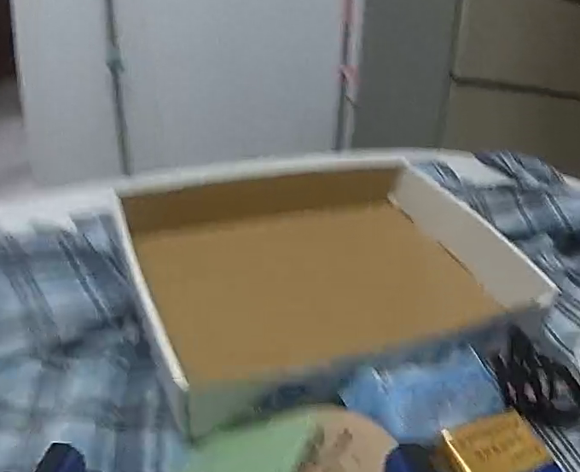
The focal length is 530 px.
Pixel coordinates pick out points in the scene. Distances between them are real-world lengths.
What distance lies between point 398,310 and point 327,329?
0.054 m

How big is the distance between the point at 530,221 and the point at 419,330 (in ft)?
0.623

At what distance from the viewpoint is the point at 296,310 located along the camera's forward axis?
317 millimetres

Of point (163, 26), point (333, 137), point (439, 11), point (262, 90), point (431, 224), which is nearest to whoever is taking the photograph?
point (431, 224)

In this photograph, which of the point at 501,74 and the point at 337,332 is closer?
the point at 337,332

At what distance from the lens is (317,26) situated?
4.683ft

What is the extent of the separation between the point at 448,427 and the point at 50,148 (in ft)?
4.485

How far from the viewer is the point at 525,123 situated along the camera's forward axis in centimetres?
119.6

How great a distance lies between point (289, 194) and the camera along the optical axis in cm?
40.6

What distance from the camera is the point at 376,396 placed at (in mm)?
231

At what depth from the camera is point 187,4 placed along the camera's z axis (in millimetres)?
1273

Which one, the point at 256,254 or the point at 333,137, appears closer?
the point at 256,254

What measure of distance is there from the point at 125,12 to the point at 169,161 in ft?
1.487

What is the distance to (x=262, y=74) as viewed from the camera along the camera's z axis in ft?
4.741

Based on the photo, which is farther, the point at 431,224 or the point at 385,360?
the point at 431,224

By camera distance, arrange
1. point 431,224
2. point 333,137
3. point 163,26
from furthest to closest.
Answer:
point 333,137
point 163,26
point 431,224

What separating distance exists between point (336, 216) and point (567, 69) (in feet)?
3.526

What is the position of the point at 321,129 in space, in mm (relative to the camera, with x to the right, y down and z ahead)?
(99, -330, 1599)

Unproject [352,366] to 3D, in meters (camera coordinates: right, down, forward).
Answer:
(0.030, 0.061, 0.240)

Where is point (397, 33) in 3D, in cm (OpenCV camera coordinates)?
(28.5, -53.2, 128.2)

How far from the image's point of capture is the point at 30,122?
1278 mm

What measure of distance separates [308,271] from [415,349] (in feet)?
0.388

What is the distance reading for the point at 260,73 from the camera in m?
1.443
